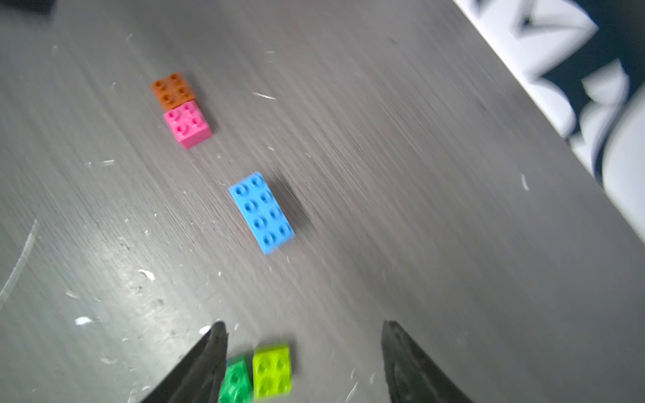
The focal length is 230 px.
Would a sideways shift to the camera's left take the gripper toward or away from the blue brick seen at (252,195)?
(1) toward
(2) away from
1
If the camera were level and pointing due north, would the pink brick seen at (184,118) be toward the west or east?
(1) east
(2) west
2
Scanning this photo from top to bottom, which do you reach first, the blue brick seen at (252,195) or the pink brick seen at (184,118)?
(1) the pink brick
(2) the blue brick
1
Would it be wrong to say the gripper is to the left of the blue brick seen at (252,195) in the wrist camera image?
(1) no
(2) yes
2
